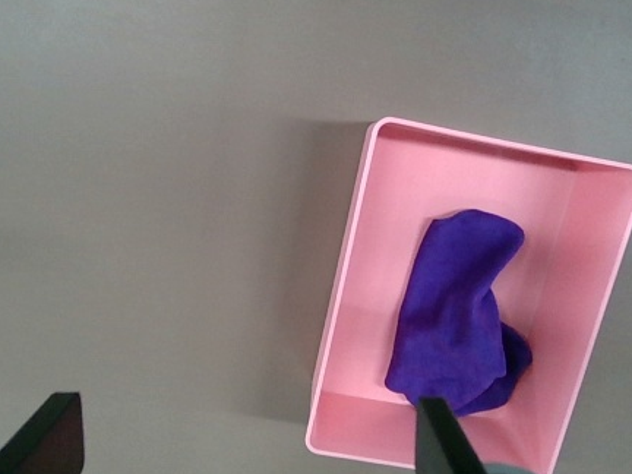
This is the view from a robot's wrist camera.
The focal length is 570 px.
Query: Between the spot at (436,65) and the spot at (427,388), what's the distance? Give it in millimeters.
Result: 342 millimeters
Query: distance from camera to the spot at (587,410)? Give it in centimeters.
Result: 66.4 centimeters
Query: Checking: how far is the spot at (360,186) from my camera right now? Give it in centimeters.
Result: 51.0 centimeters
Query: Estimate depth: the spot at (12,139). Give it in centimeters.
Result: 55.4 centimeters
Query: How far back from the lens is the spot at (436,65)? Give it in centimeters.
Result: 55.3 centimeters
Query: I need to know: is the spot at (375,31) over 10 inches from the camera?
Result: yes
